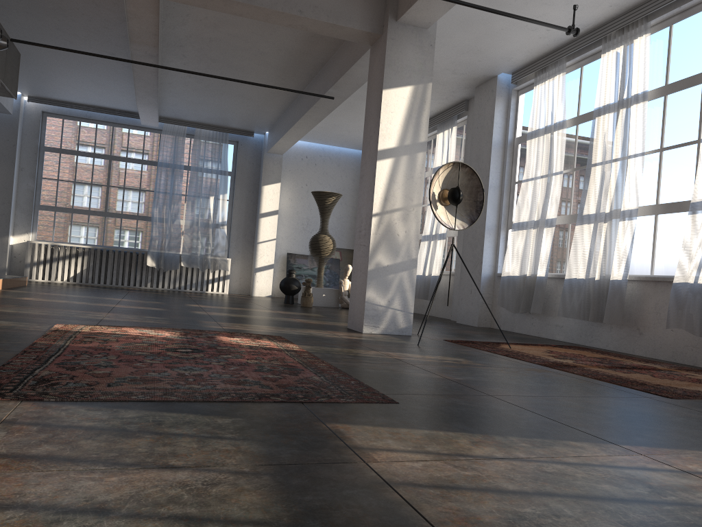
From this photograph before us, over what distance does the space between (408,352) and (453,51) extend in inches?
212

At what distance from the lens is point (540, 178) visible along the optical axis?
8704 millimetres

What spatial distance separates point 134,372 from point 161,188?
12.1 metres

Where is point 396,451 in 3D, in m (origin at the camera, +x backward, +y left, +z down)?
(-2.05, -0.07, 0.59)

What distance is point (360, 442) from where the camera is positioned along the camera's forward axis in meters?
2.12

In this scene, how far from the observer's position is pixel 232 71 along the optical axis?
10.4 metres

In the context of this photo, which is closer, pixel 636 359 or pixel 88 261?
pixel 636 359

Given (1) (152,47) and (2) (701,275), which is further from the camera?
(1) (152,47)

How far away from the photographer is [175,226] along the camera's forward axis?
14.1 meters

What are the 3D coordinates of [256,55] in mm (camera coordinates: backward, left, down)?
(-9532, 1889, -3475)

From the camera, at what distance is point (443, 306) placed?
1148 centimetres

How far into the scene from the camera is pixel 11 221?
1304 cm

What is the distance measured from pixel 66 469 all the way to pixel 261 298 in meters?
12.4

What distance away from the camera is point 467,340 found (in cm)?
688

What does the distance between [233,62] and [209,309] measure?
4.20 metres

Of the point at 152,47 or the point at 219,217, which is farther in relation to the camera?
the point at 219,217

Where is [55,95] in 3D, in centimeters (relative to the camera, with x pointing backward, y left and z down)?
(-1290, 684, -384)

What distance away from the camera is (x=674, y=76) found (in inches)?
262

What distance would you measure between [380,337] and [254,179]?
9.74 metres

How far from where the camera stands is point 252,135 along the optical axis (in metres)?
14.7

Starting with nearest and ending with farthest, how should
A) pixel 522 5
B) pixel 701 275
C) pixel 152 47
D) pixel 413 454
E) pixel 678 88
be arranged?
pixel 413 454 < pixel 701 275 < pixel 678 88 < pixel 522 5 < pixel 152 47

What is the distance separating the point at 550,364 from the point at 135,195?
38.7 feet

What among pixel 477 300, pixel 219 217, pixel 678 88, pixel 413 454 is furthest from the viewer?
pixel 219 217
